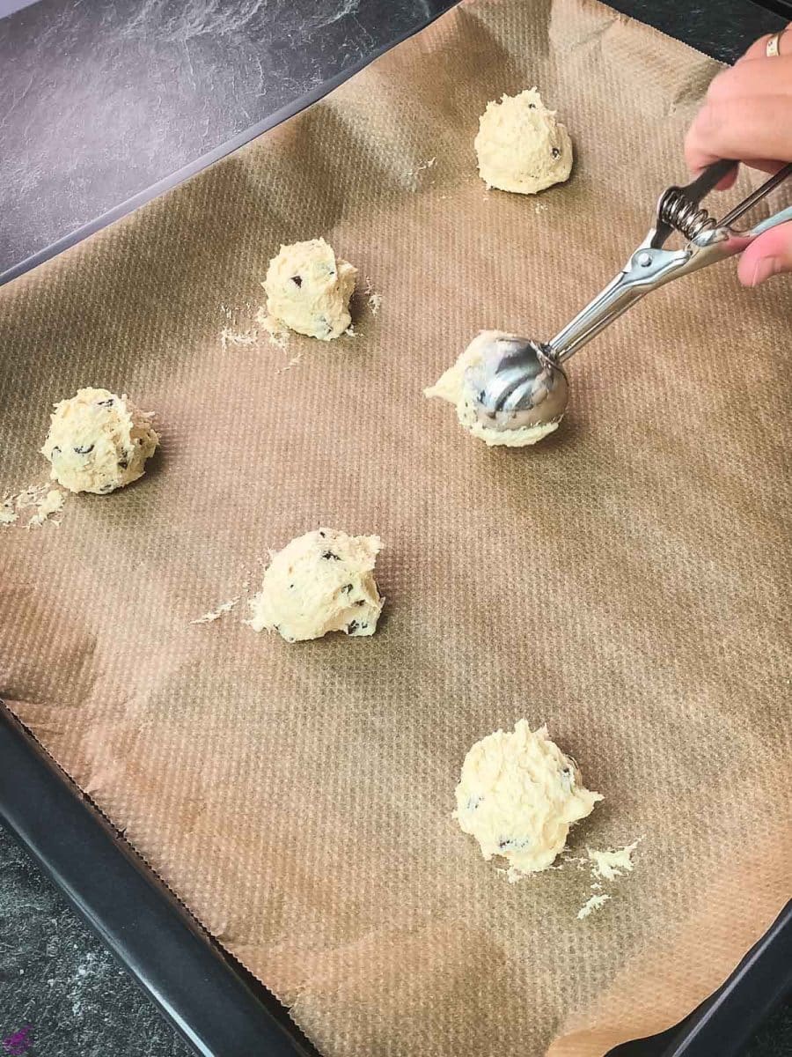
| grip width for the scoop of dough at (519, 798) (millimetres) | 50 |
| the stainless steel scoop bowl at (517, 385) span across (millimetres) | 39 |
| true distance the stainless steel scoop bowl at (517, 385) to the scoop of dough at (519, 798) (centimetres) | 17 |
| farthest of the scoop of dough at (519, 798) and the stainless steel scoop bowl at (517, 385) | stainless steel scoop bowl |
